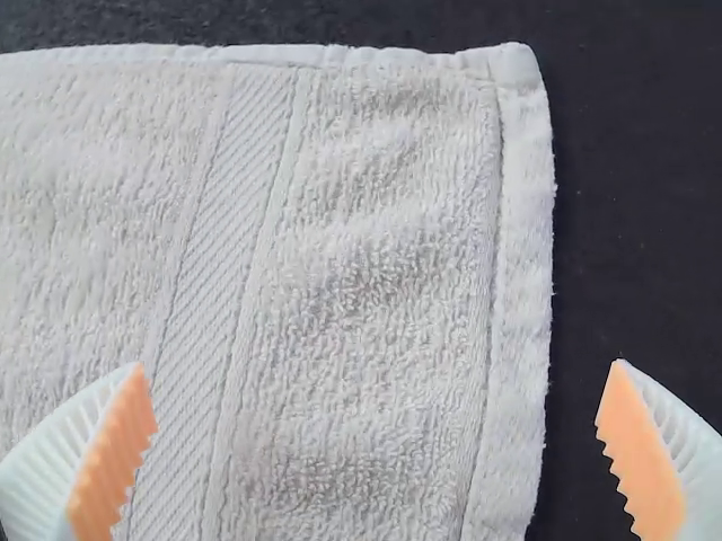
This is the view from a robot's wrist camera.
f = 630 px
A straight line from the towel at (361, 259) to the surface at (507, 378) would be 4 centimeters long.
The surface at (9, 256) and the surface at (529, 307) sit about 14 centimeters from each other.
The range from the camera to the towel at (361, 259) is 15 centimeters.
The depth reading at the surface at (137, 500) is 13 centimeters.
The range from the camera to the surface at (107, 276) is 15 centimeters.
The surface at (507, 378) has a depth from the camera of 14 centimeters.
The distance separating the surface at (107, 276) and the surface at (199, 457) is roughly 5 centimeters.
